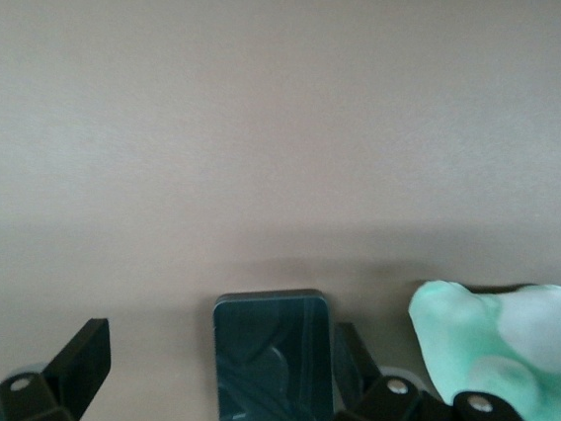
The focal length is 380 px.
Question: Is the green plush toy near [497, 345] less than 5.4 cm from where the fingers end?
A: Yes B: No
Answer: B: No

